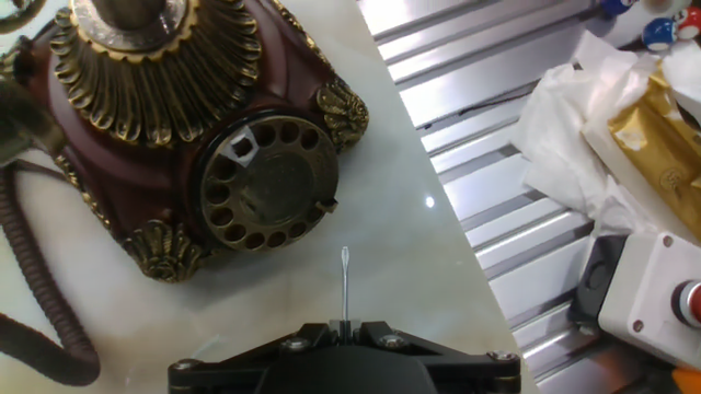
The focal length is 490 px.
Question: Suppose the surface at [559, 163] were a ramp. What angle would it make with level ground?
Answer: 11°.

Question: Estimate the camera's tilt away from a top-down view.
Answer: 11°.

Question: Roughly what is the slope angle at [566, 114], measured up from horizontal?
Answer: 37°.

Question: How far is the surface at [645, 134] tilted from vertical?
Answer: 76°.

